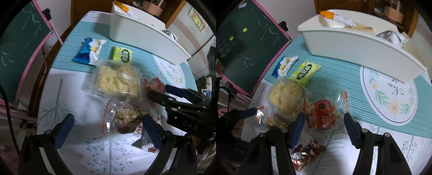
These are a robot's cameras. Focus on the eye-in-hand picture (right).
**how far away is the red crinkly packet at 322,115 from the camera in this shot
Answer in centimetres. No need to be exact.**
11 centimetres

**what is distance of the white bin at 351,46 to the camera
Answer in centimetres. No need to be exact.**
13 centimetres

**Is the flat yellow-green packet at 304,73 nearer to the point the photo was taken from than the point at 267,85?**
yes

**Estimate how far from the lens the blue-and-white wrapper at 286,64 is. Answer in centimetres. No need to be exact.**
18 centimetres

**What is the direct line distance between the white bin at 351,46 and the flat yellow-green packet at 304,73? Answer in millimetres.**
108 millimetres

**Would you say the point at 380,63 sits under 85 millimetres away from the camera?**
no

